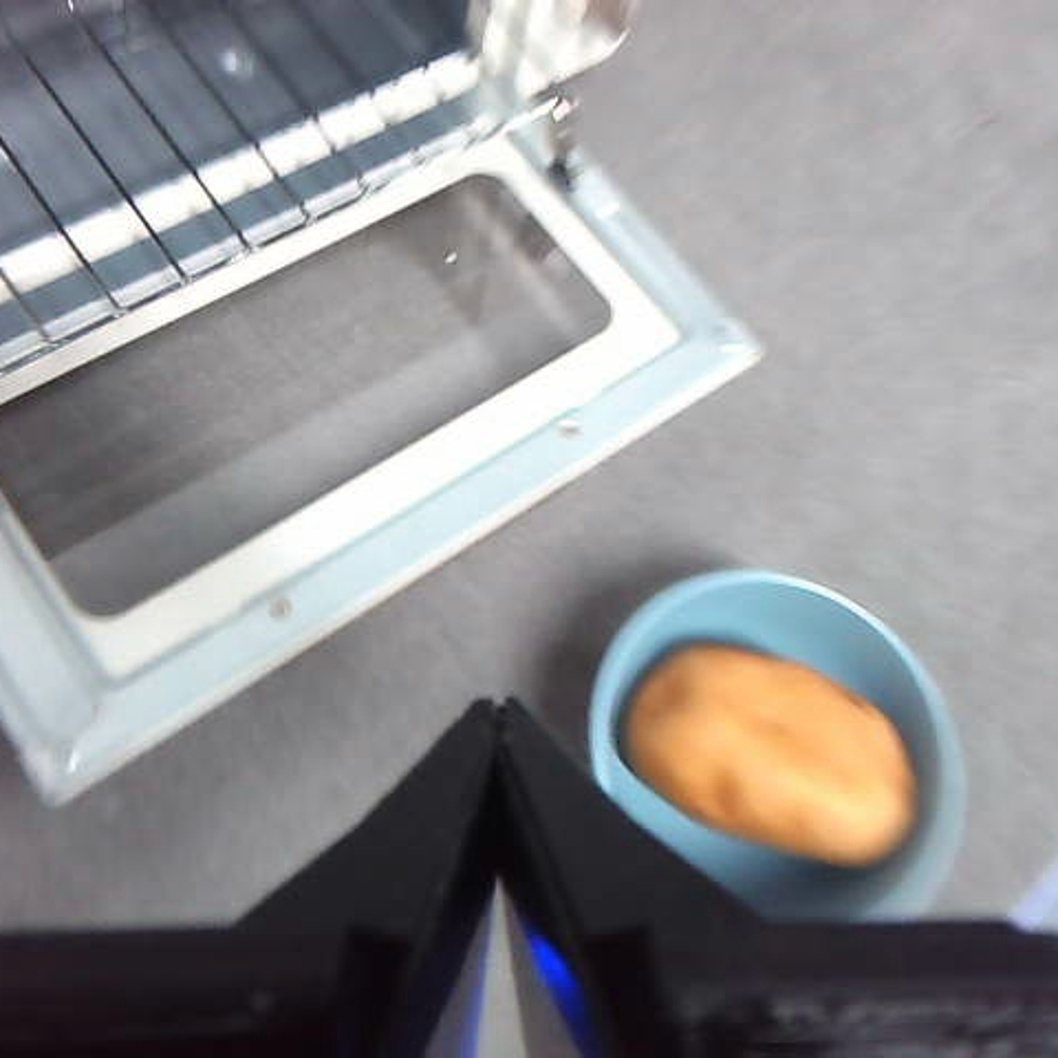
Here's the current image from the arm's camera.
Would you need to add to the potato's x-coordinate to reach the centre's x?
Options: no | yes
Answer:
no
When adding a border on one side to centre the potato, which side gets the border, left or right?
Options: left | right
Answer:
right
